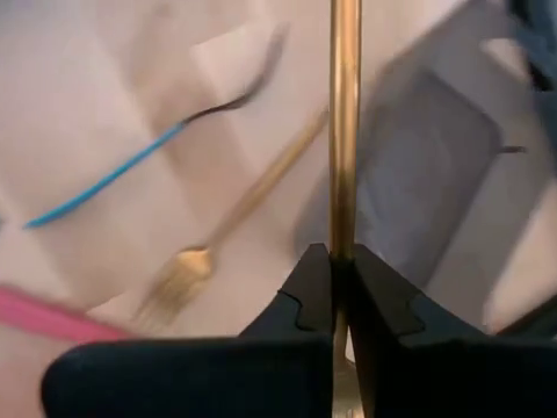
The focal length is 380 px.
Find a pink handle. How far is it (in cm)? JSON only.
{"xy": [0, 303], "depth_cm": 22.8}
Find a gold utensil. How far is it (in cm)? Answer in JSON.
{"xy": [182, 276], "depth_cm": 25.7}
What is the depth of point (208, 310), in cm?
26.4
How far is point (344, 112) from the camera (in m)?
0.09
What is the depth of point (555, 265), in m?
0.34
